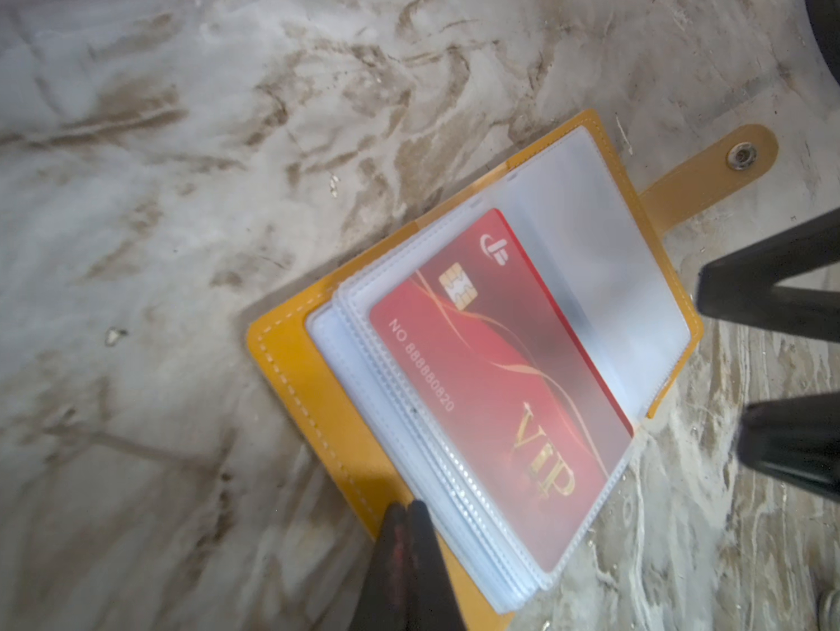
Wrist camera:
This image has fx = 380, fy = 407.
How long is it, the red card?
Roughly 8.4cm
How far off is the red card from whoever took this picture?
Roughly 10.5cm
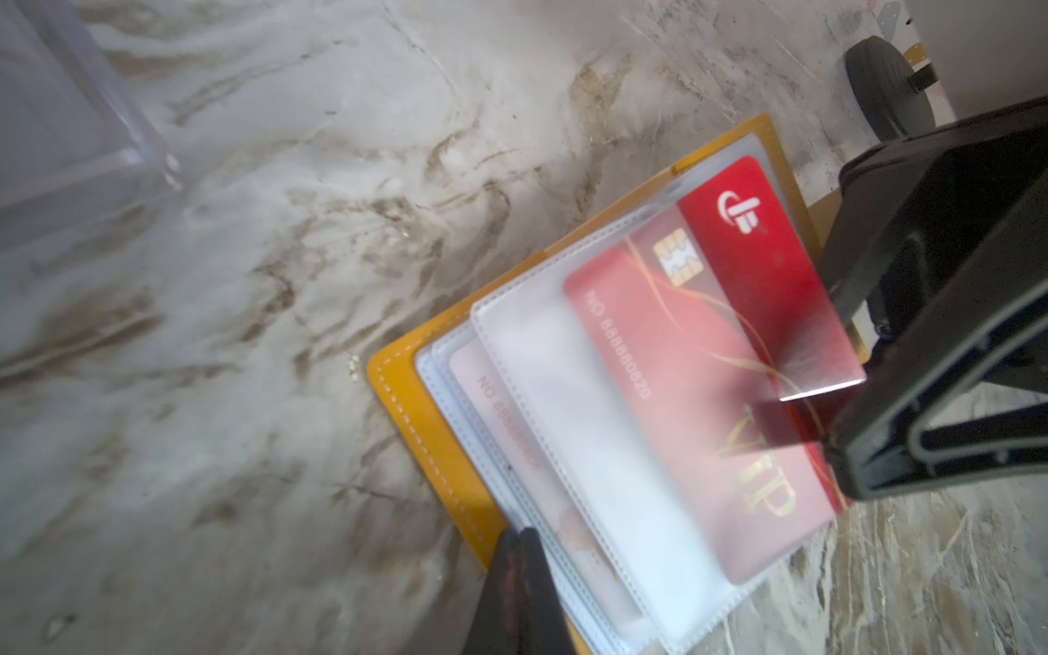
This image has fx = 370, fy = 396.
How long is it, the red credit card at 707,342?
Roughly 8.3cm
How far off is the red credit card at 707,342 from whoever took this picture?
Roughly 8.8cm
